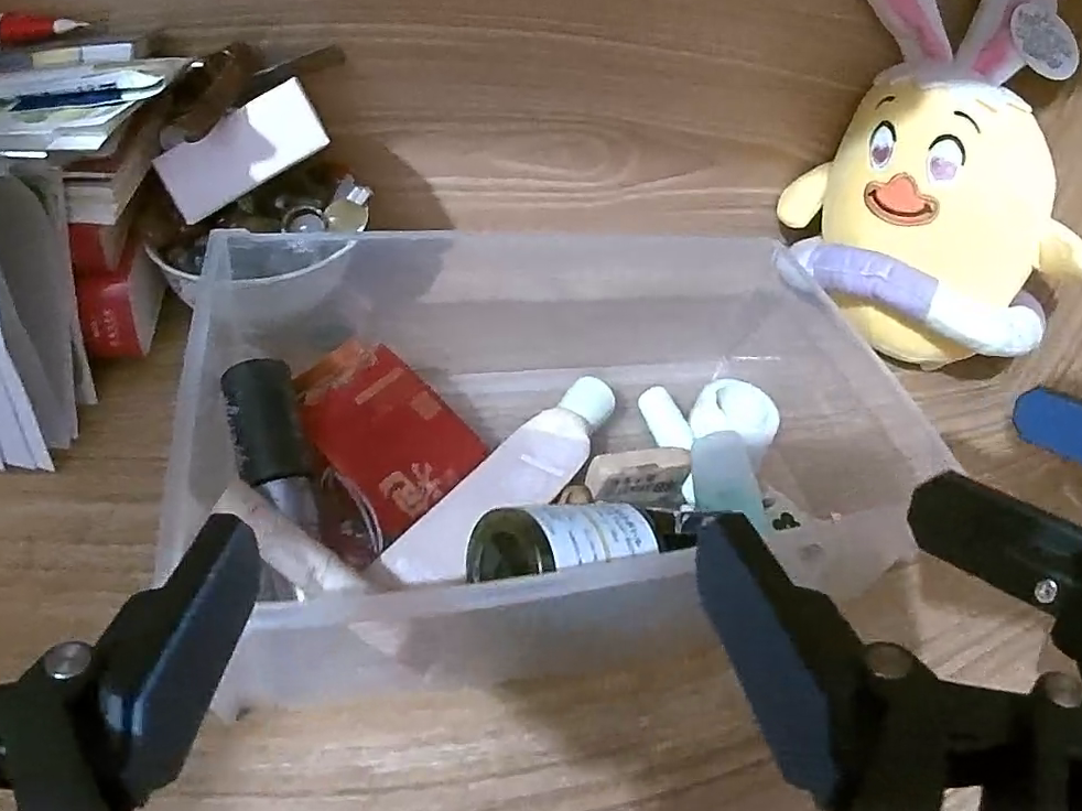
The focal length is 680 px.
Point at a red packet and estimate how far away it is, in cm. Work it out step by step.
Position in the image: (371, 415)
Edge pixels: (322, 359), (440, 497)
Size in the image = sqrt((440 - 322)^2 + (497 - 359)^2) = 182 px
Actual size ≈ 7.2 cm
Depth = focal length * actual size / size in the image = 680 * 7.2 / 182 = 26.9 cm
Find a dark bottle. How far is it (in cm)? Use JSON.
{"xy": [562, 536], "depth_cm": 19.0}
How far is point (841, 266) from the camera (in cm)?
32.9
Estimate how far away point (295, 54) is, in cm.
31.3
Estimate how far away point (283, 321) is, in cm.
27.9
